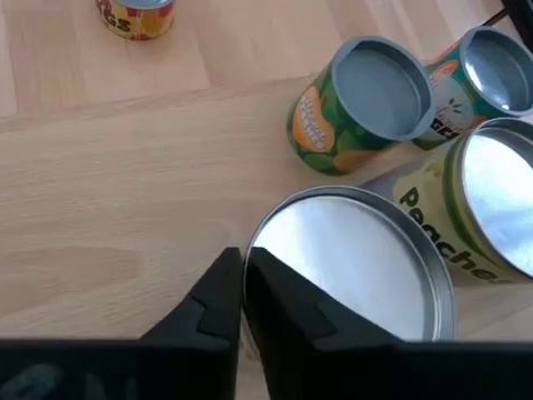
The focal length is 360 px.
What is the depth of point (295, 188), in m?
0.23
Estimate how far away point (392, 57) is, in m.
0.20
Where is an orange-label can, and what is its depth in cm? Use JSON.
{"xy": [138, 18], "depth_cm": 26.3}
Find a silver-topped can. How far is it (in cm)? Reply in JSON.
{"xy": [483, 193], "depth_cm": 13.5}
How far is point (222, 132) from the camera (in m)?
0.22
